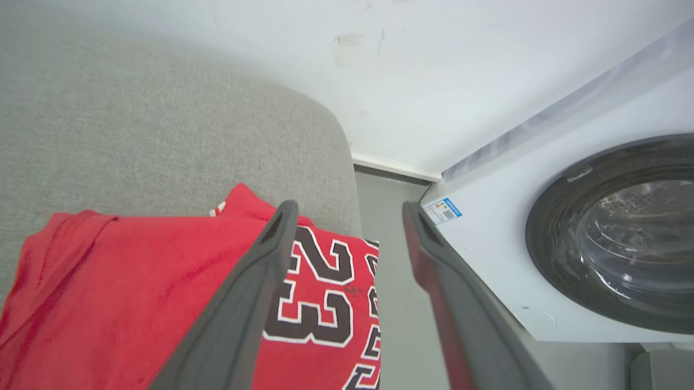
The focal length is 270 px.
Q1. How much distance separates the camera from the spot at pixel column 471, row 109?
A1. 57.9 cm.

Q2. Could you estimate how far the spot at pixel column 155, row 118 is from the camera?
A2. 23.5 cm.

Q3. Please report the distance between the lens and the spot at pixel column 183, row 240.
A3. 18.1 cm.

